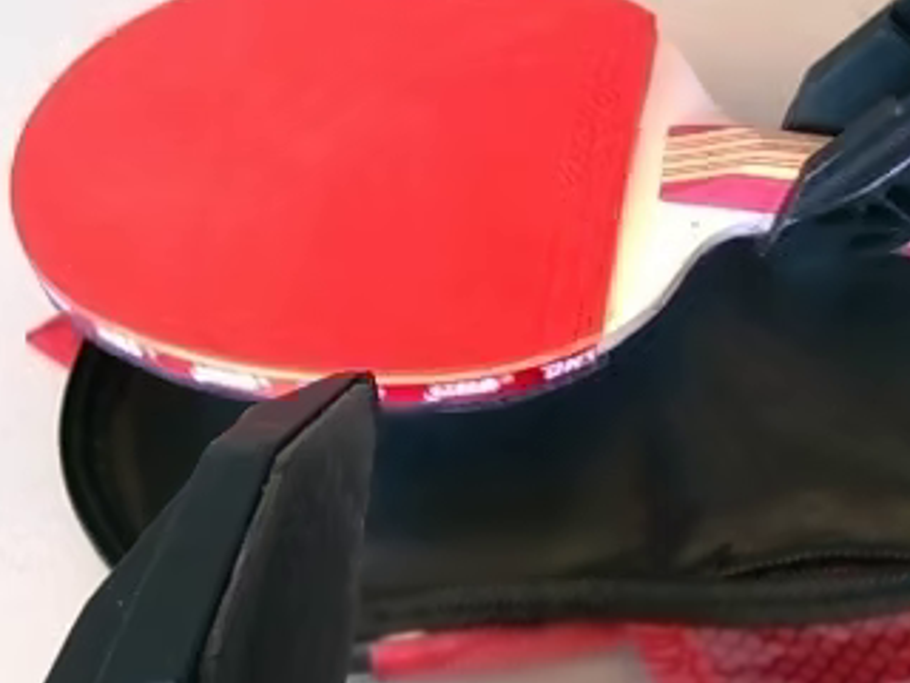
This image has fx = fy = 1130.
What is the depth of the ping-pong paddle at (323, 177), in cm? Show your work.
True span ~ 16.5 cm
Opposite edges: (15, 165), (783, 195)
Span in pixels = sqrt((783 - 15)**2 + (195 - 165)**2) = 769 px
Distance = focal length * true span / span in pixels = 1130 * 16.5 / 769 = 24.2 cm
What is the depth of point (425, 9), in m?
0.284
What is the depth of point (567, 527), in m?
0.242
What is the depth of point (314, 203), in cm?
23.8
